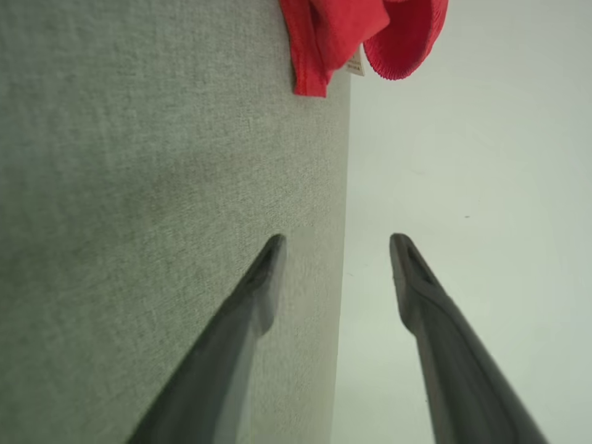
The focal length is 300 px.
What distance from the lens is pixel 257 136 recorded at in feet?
0.56

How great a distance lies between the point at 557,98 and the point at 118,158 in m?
0.54

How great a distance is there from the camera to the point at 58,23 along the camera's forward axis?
0.08 meters

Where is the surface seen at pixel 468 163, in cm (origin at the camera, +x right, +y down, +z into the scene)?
(26.6, -9.1, 44.0)

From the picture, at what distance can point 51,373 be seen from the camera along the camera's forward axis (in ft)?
0.33

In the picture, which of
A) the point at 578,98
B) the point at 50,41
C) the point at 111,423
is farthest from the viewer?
the point at 578,98

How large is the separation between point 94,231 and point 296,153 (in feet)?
0.49

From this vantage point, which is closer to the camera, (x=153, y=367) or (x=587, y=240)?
(x=153, y=367)

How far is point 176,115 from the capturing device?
118mm

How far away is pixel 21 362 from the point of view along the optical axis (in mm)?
92

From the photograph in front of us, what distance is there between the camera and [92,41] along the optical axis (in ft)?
0.29

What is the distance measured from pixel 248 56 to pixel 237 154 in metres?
0.05

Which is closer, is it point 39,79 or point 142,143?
point 39,79

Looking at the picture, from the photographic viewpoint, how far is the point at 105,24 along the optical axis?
0.292 feet

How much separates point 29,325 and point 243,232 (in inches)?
3.92

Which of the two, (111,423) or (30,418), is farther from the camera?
(111,423)

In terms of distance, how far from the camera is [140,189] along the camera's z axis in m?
0.11

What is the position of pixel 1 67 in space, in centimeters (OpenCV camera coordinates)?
(-6.9, -3.6, 7.3)

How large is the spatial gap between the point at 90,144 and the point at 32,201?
0.02m

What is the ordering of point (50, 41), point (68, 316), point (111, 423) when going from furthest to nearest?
point (111, 423) > point (68, 316) > point (50, 41)

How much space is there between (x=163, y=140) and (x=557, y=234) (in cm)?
55.0

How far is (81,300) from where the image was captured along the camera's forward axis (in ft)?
0.34

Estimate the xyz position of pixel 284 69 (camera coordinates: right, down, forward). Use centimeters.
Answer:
(-0.8, -9.4, 18.4)
